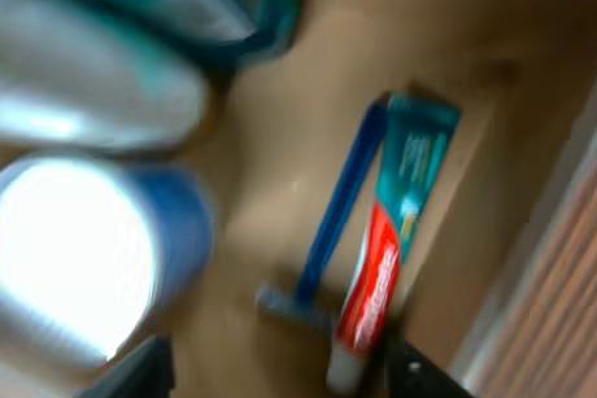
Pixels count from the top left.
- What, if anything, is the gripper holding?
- Nothing appears to be held.
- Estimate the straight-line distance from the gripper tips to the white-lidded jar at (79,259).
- 10.2cm
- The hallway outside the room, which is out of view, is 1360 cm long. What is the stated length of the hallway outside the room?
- 1360 cm
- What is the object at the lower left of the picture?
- It is a round blue container with a bright white top.
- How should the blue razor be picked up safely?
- It should be grasped by its handle, keeping clear of the blade.
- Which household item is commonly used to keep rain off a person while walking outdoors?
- An umbrella
